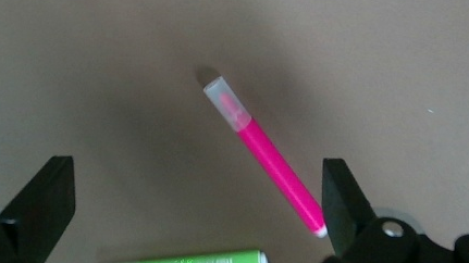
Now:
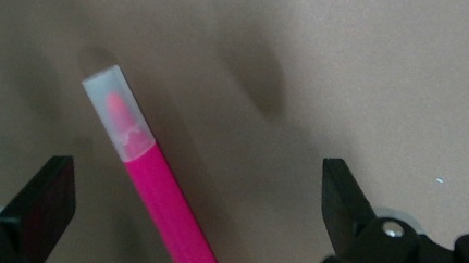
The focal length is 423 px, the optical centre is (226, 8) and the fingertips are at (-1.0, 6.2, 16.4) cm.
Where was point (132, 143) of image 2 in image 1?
[239, 120]
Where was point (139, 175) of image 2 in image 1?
[248, 139]
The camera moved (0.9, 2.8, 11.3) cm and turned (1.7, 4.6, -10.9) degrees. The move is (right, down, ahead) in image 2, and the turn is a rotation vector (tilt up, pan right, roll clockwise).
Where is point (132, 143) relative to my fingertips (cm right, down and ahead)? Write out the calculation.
Match in image 1: (239, 120)
Lens distortion: small
With the camera's turn undone = (239, 120) rotated by (-1.7, -4.6, 10.9) degrees = (182, 131)
Shift in x = 182 - 132 = 50 px
Pixels from centre = 182 - 226 = -44 px
Depth = (focal length * move right - pixels from centre * move ahead) / shift = (423 * 0.9 - (-44) * 11.3) / 50 = (380.7 - (-497.2)) / 50 = 877.9 / 50 = 17.6 cm
Right of the camera = (x - centre x) * depth / focal length = (132 - 226) * 17.6 / 423 = -3.9 cm
Down from the camera = (y - centre y) * depth / focal length = (143 - 8) * 17.6 / 423 = 5.6 cm
Offset = (right, down, depth) - fingertips = (-3.9, 5.6, 17.6) - (-1.0, 6.2, 16.4) = (-2.9, -0.6, 1.2) cm
Would the fingertips close on that exact spot? maybe
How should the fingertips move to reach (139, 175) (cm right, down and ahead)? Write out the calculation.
Match in image 1: (248, 139)
Lens distortion: small
With the camera's turn undone = (248, 139) rotated by (-1.7, -4.6, 10.9) degrees = (188, 152)
Shift in x = 188 - 139 = 49 px
Pixels from centre = 188 - 226 = -38 px
Depth = (focal length * move right - pixels from centre * move ahead) / shift = (423 * 0.9 - (-38) * 11.3) / 49 = (380.7 - (-429.4)) / 49 = 810.1 / 49 = 16.5 cm
Right of the camera = (x - centre x) * depth / focal length = (139 - 226) * 16.5 / 423 = -3.4 cm
Down from the camera = (y - centre y) * depth / focal length = (175 - 8) * 16.5 / 423 = 6.5 cm
Offset = (right, down, depth) - fingertips = (-3.4, 6.5, 16.5) - (-1.0, 6.2, 16.4) = (-2.4, 0.3, 0.1) cm
Would the fingertips close on that exact spot? maybe
